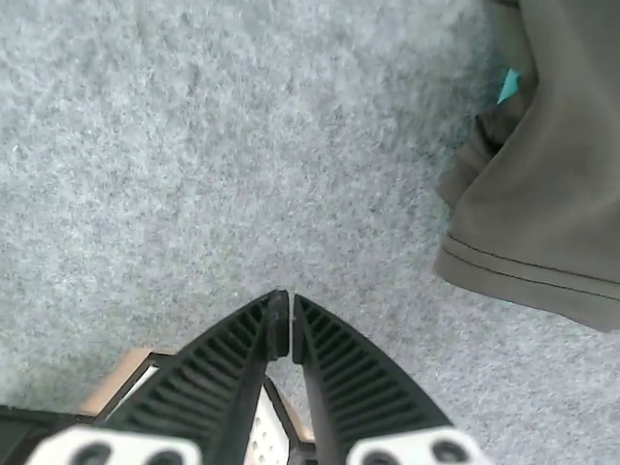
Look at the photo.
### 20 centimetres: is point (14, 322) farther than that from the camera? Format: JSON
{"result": true}

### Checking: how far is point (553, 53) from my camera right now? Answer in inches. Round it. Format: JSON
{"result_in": 6}

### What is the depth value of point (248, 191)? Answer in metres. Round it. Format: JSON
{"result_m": 0.22}

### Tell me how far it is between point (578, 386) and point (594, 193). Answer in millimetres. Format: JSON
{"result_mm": 150}

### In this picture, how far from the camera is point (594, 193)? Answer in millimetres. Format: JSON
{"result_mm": 177}

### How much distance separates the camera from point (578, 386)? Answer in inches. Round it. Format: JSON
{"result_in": 11}

